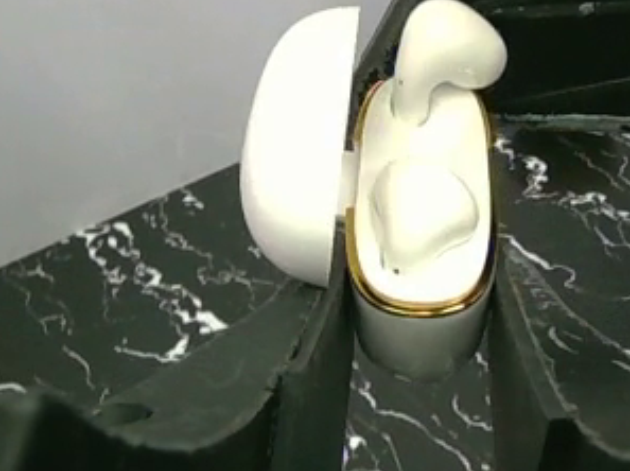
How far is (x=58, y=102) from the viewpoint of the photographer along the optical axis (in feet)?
2.251

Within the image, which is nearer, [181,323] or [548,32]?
[548,32]

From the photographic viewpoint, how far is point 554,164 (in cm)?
74.1

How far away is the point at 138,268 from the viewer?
0.700 meters

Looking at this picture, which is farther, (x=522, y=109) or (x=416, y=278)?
(x=522, y=109)

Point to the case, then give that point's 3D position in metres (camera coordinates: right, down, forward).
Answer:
[425,255], at (0.016, 0.003, 0.118)

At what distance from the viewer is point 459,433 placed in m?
0.524

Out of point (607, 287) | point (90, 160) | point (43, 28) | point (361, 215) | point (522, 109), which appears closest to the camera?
point (361, 215)

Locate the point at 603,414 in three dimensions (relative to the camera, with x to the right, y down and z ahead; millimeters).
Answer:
(26, 16, 72)

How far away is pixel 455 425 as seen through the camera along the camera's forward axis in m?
0.529

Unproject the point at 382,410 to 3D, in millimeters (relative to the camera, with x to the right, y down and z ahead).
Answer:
(45, 112, 547)

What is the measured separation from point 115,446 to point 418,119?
0.095 meters

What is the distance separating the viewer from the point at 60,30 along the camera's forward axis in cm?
65.7

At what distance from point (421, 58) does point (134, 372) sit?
20.14 inches

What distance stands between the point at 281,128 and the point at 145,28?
60.9 centimetres

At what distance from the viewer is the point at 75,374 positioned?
613mm

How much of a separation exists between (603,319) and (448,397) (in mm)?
131

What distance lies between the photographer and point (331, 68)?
0.129 meters
